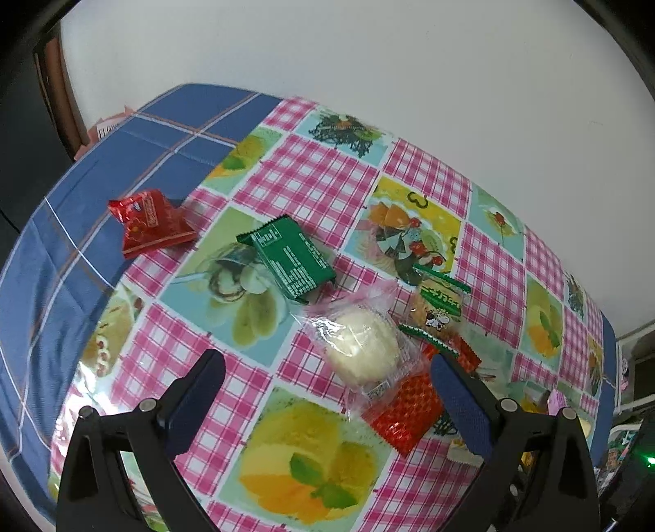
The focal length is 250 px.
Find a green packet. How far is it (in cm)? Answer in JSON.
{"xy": [291, 260], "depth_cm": 19.8}
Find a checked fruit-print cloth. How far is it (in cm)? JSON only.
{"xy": [340, 176], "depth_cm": 26.9}
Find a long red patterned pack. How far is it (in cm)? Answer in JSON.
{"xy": [407, 403], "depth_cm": 18.5}
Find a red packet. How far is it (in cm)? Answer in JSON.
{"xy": [150, 223], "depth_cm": 17.6}
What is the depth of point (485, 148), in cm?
26.2
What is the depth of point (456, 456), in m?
0.165
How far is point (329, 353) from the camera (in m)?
0.171
